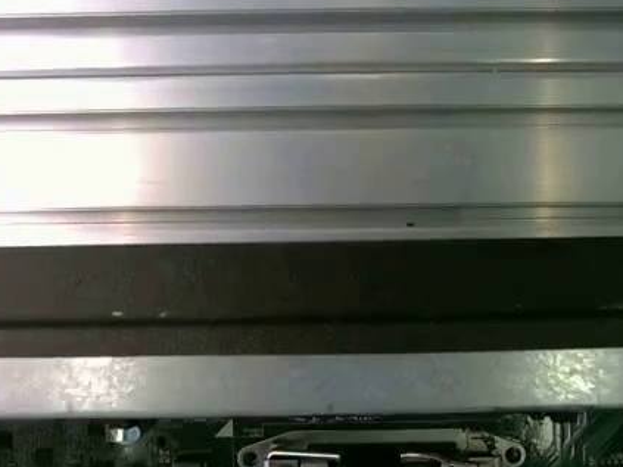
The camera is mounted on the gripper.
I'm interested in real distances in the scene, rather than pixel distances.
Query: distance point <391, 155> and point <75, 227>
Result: Roughly 132 mm.
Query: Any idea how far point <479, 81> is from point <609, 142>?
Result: ~59 mm
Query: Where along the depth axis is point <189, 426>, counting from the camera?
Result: 210 mm, roughly.
